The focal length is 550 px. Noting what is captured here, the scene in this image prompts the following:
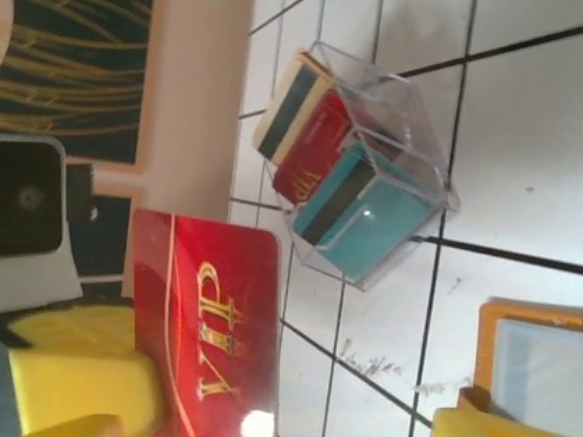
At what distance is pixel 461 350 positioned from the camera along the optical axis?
28.5cm

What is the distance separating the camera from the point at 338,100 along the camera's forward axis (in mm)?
317

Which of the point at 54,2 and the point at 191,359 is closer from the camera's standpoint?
the point at 191,359

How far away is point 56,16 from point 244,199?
324 mm

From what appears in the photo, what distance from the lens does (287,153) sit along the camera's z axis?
368mm

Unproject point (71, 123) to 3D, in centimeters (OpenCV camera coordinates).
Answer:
(-27.5, -11.9, 67.7)

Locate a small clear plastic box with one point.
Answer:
(355, 183)

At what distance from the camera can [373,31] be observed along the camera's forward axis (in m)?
0.400

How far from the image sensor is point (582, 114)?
0.234 m

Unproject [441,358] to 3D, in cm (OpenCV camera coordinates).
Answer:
(8.1, 7.5, 29.7)

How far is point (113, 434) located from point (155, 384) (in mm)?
38

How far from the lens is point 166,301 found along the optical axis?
0.119 m

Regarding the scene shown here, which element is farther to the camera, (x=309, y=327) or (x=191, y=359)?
(x=309, y=327)

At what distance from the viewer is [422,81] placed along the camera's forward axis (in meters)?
0.341

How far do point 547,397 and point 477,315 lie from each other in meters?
0.060

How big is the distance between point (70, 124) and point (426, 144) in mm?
508

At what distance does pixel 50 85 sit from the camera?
2.179 ft
